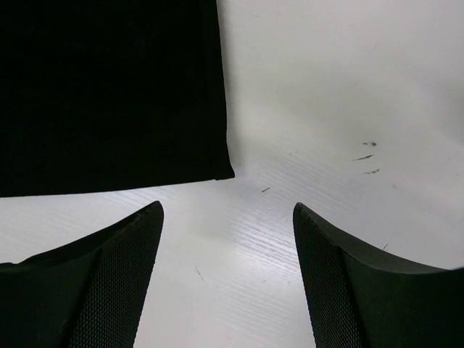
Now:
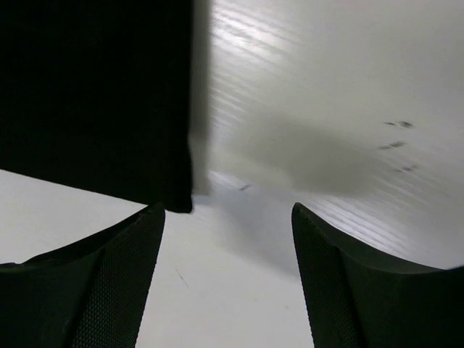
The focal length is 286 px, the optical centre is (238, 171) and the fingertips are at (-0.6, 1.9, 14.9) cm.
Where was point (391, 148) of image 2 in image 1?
[364, 159]
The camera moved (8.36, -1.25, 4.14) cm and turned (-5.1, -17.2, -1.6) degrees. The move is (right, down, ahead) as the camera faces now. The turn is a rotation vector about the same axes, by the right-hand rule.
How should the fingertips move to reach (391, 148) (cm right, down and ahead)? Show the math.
In image 1: (364, 159)
Lens distortion: small
With the camera's turn undone = (364, 159) rotated by (5.1, 17.2, 1.6) degrees = (489, 134)
Shift in x = 489 - 391 = 98 px
Pixels from centre = 489 - 238 = 251 px
Depth = (focal length × move right - pixels from centre × move ahead) / shift = (286 × 8.36 - 251 × 4.14) / 98 = (2390.96 - 1039.14) / 98 = 1351.82 / 98 = 13.8 cm
Right of the camera = (x - centre x) × depth / focal length = (391 - 238) × 13.8 / 286 = 7.4 cm
Down from the camera = (y - centre y) × depth / focal length = (148 - 171) × 13.8 / 286 = -1.1 cm
Offset = (right, down, depth) - fingertips = (7.4, -1.1, 13.8) - (-0.6, 1.9, 14.9) = (8.0, -3.0, -1.1) cm
Between the fingers? no
